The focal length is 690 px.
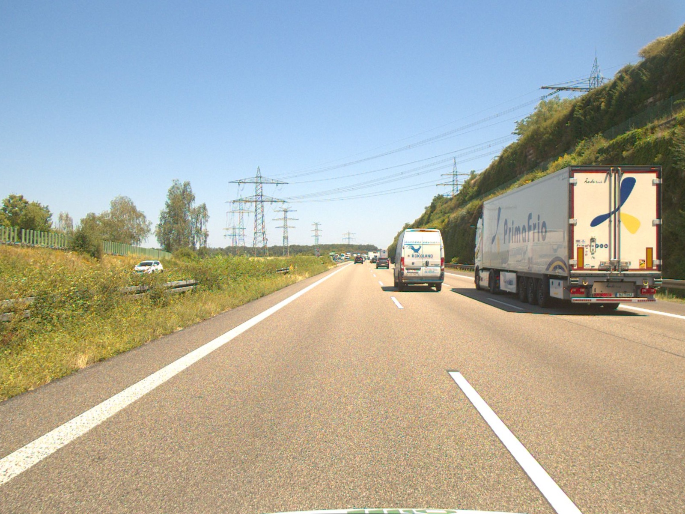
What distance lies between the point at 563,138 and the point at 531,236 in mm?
54364

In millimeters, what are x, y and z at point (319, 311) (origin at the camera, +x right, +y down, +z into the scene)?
(-640, 1472, 19527)

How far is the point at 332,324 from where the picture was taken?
51.6ft

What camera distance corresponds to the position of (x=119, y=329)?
12.7 meters

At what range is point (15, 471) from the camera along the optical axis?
16.4 ft

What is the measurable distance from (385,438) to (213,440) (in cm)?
145

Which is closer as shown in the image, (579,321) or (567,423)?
(567,423)

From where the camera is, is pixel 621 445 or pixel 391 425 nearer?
pixel 621 445

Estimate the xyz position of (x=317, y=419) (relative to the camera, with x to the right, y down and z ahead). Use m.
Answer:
(-0.23, 1.46, 6.55)

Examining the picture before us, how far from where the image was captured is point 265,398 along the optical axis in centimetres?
749

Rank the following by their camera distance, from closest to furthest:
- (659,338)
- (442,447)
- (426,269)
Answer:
(442,447), (659,338), (426,269)

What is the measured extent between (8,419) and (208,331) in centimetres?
754

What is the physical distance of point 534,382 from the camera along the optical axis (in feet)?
27.8

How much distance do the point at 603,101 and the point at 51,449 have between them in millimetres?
65580

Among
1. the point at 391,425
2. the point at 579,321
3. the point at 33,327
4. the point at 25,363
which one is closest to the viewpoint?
the point at 391,425

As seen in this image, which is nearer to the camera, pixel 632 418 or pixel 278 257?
pixel 632 418

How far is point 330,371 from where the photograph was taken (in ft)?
30.2

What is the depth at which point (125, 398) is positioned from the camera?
24.7 ft

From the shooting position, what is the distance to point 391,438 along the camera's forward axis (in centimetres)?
581

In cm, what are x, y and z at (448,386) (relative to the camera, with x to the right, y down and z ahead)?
(127, 147, 821)

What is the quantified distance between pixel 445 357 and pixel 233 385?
368 centimetres

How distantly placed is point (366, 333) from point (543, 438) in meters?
8.42

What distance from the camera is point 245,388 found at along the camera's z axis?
809 centimetres
